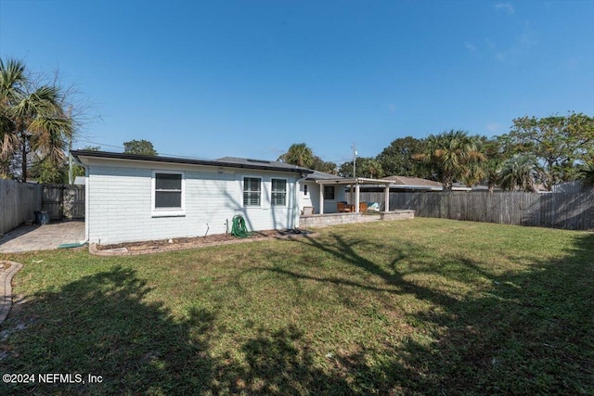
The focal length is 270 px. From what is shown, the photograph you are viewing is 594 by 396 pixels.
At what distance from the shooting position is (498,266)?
6.18 metres

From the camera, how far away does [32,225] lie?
1101 cm

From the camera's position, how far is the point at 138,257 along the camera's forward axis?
21.2 ft

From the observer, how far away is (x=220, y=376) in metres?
2.44

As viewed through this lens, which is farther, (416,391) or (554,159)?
(554,159)

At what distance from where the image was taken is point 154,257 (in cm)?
651

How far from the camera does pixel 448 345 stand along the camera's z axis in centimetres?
299

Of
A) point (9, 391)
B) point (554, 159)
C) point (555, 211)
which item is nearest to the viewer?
point (9, 391)

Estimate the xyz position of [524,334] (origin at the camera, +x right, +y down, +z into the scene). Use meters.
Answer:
(2.69, 1.61, 3.22)

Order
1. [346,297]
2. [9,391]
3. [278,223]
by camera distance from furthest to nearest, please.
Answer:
1. [278,223]
2. [346,297]
3. [9,391]

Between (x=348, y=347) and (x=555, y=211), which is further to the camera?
(x=555, y=211)

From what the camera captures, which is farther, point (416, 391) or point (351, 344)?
point (351, 344)

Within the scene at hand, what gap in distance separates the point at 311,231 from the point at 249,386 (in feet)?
29.4

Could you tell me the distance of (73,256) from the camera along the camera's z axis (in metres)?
6.29

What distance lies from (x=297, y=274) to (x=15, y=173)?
20.6 meters

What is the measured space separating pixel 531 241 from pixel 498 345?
28.7ft

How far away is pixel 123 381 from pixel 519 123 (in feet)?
98.4

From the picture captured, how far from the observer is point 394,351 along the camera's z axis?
2.89 meters

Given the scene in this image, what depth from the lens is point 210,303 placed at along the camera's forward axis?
156 inches

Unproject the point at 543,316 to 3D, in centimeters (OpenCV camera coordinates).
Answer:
(331, 160, 367)

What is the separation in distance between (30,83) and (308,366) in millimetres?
14656

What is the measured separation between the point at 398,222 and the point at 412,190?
13782 millimetres

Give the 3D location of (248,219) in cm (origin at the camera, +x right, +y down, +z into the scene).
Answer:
(-185, 81, 1041)
